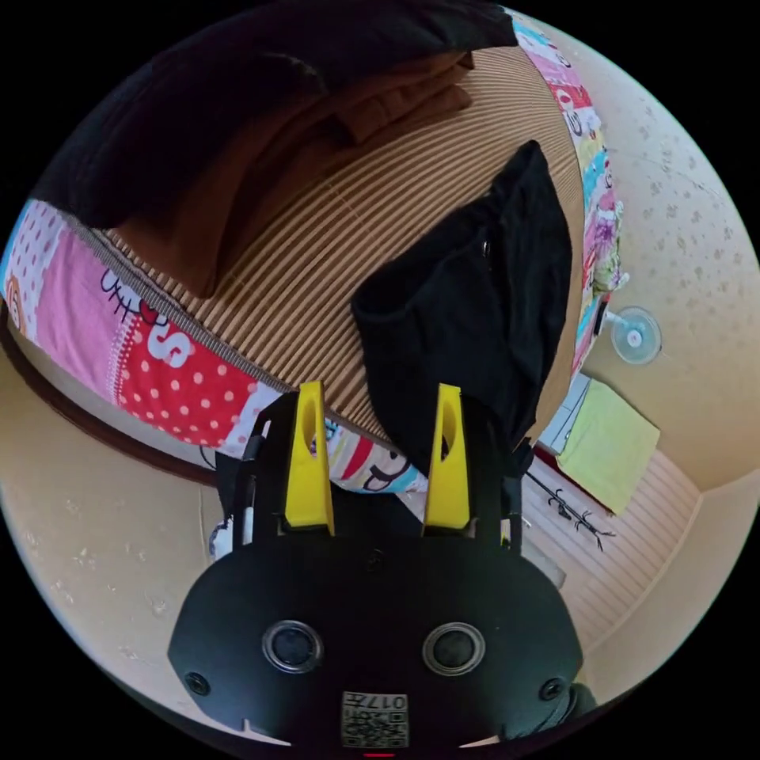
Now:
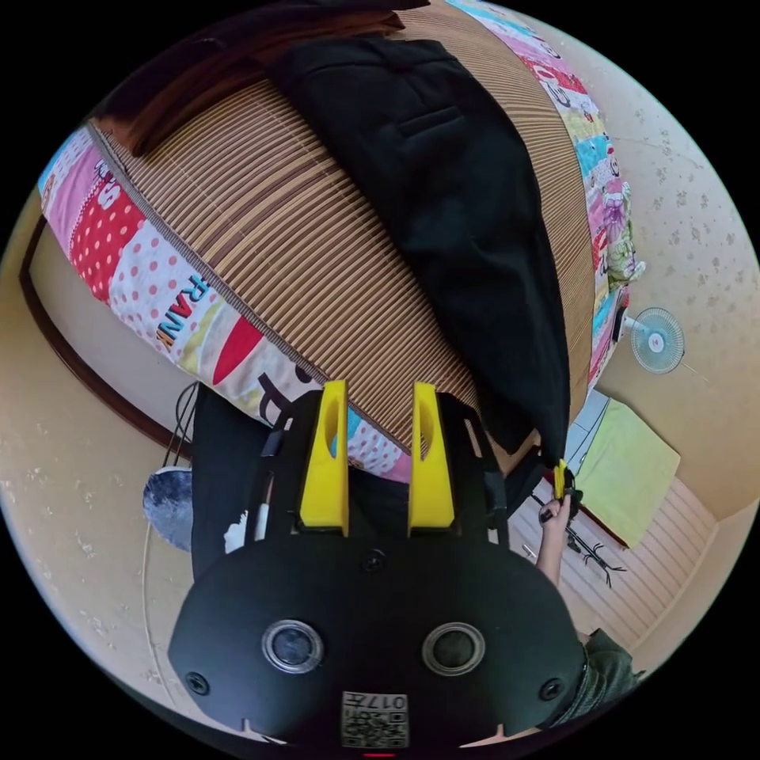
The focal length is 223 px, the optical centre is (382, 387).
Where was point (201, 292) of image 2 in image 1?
[332, 432]
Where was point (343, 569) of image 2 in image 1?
on the gripper
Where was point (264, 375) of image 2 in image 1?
[373, 465]
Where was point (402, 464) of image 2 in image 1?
hidden
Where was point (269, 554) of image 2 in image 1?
on the gripper
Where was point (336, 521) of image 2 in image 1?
on the gripper
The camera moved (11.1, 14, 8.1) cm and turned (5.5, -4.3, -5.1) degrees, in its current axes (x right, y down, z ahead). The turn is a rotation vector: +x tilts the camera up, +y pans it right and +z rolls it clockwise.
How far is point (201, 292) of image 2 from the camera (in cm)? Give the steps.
In image 1: (332, 432)
Lens distortion: too large to triangulate
Depth: about 13.7 cm
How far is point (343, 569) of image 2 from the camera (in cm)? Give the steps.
In image 1: it moves with the camera, so can't triangulate
Depth: about 4.3 cm
